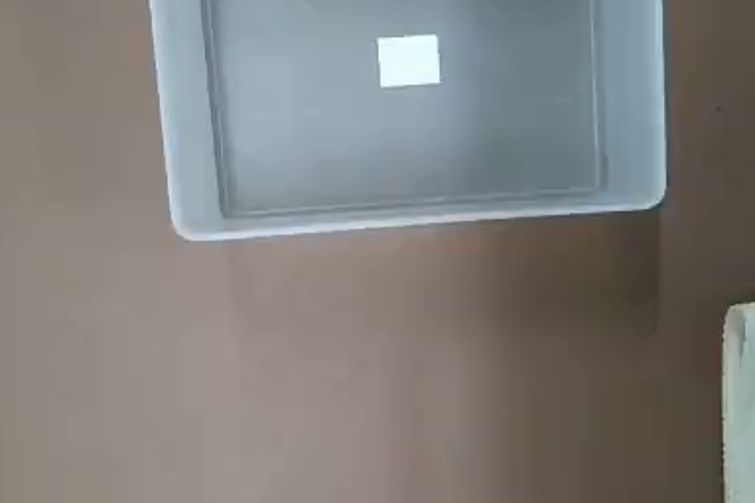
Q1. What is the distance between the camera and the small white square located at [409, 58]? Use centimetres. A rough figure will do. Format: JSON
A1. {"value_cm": 58}

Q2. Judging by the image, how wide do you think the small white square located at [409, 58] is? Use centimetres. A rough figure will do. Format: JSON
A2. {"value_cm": 5}

